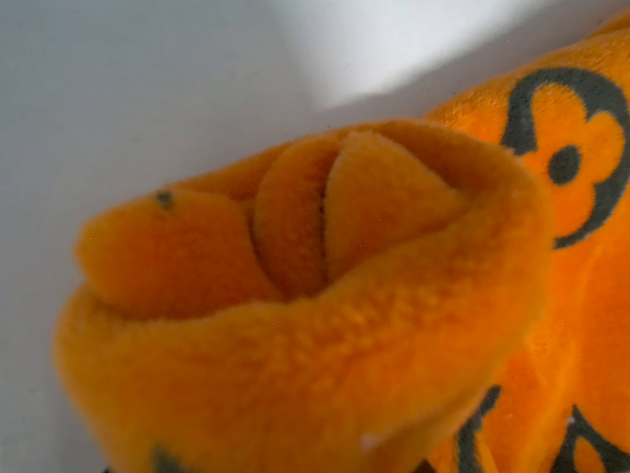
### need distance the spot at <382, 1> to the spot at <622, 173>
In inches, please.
3.9 in

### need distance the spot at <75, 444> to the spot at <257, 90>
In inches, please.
4.0 in

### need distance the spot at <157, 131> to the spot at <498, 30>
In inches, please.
4.8 in

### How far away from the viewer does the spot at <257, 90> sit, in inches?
3.7 in

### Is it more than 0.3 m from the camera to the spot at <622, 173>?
no

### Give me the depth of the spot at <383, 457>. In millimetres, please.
65 mm

